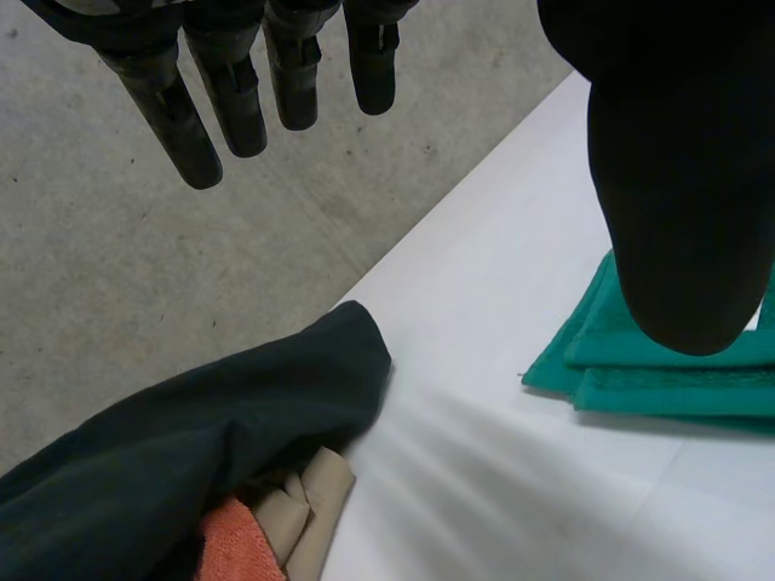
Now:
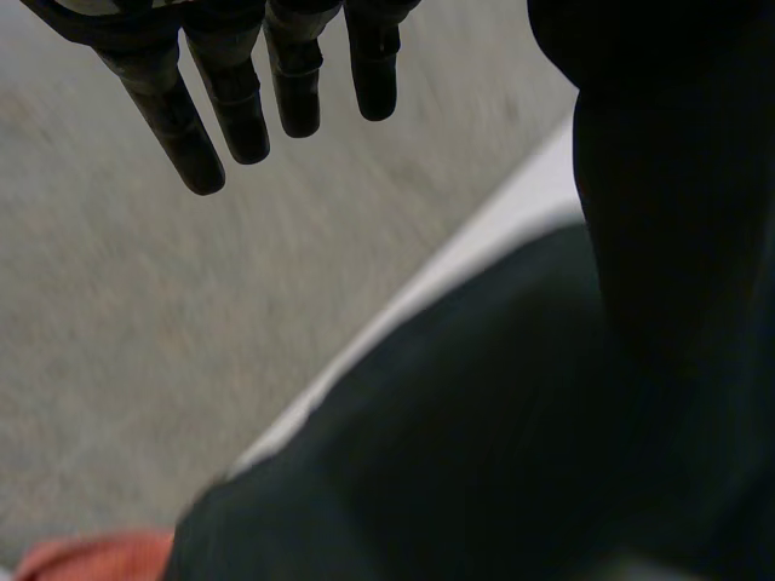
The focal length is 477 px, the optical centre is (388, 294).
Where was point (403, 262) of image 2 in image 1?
[332, 282]
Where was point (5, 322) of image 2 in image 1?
out of view
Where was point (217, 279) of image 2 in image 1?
[166, 299]
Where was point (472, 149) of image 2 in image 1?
[395, 183]
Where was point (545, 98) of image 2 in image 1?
[461, 138]
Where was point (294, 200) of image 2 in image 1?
[235, 230]
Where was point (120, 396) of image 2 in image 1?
[81, 399]
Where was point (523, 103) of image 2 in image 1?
[441, 143]
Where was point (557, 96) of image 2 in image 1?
[472, 136]
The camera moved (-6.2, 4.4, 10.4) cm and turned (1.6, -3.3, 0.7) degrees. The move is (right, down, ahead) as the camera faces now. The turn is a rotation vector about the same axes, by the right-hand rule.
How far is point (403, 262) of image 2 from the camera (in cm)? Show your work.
Same point in image 1: (332, 282)
Lens distortion: small
With the camera's turn undone = (332, 282) rotated by (-1.6, 3.3, -0.7) degrees = (360, 296)
Parallax in x = 360 - 403 = -43 px
Pixels from centre = 360 - 388 = -28 px
Depth = (focal length · move right - pixels from centre · move ahead) / parallax = (477 · (-6.2) - (-28) · 10.4) / (-43) = (-2957.4 - (-291.2)) / (-43) = -2666.2 / (-43) = 62.0 cm
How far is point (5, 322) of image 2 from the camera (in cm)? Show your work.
Same point in image 1: out of view, so can't triangulate
Depth ≈ 45.8 cm
